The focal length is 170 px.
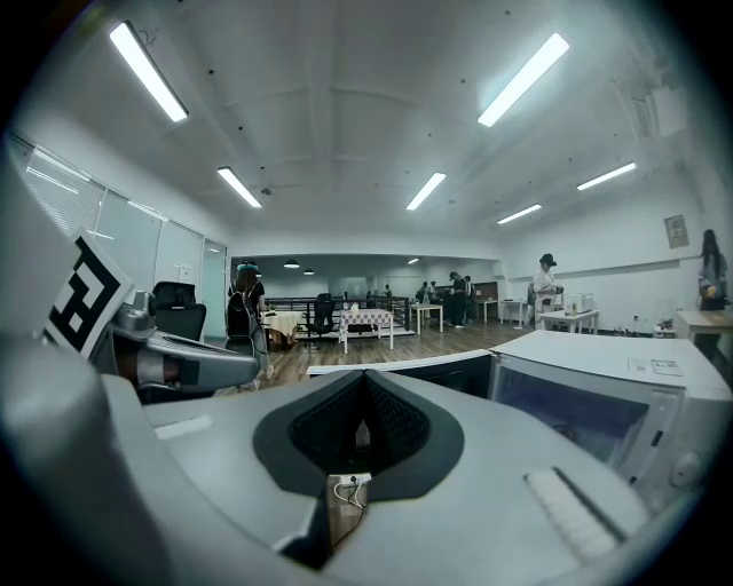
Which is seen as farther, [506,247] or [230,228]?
[506,247]

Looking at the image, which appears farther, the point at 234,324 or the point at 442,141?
the point at 442,141

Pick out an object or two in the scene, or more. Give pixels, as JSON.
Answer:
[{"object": "microwave", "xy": [608, 401]}]

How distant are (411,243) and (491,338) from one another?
10.116ft

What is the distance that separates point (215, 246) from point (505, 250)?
813.0 cm

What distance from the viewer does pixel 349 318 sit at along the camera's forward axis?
308.6 cm

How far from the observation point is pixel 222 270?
3.573m

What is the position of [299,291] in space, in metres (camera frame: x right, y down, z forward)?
(-2.109, 0.157, 5.174)

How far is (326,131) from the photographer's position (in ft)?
7.145

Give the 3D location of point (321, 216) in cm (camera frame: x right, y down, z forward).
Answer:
(-117.2, -176.9, 415.9)

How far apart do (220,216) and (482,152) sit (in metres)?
5.689

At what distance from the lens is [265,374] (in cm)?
197.9

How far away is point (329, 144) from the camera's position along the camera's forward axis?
2466 mm

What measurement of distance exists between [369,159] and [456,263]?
4119 mm

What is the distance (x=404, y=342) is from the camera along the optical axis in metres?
3.685

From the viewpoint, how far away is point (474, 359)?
0.290m

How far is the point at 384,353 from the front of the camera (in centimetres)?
312.2

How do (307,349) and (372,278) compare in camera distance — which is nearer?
(307,349)
